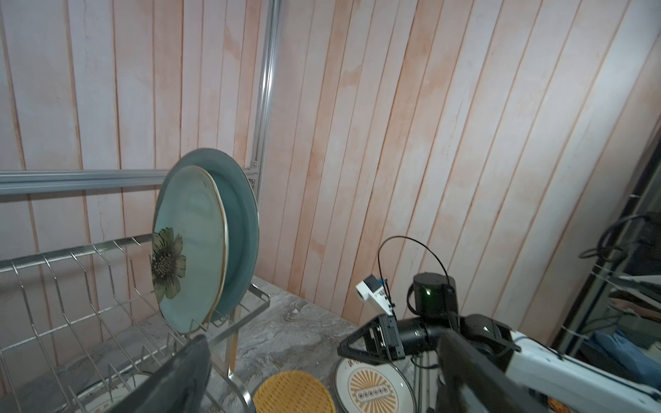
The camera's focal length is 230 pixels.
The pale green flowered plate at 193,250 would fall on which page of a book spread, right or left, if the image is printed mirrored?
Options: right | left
right

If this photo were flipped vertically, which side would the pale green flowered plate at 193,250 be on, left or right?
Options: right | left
left

